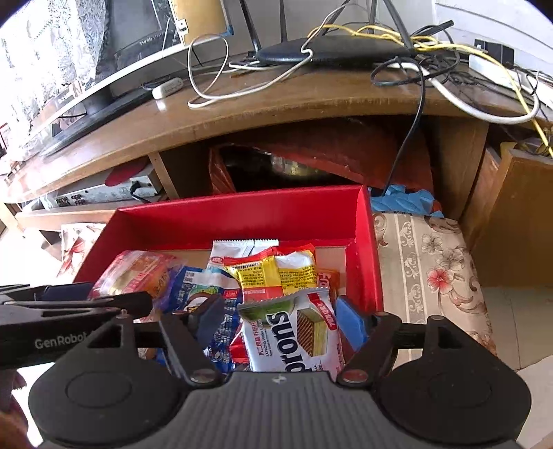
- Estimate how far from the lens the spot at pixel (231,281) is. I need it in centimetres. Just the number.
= 21.2
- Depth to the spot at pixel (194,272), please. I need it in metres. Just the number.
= 0.215
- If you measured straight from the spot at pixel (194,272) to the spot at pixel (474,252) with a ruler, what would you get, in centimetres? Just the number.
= 32.9
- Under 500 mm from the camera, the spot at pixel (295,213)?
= yes
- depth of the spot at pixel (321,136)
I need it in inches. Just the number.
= 12.4
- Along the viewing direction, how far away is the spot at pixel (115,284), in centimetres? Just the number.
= 17.2
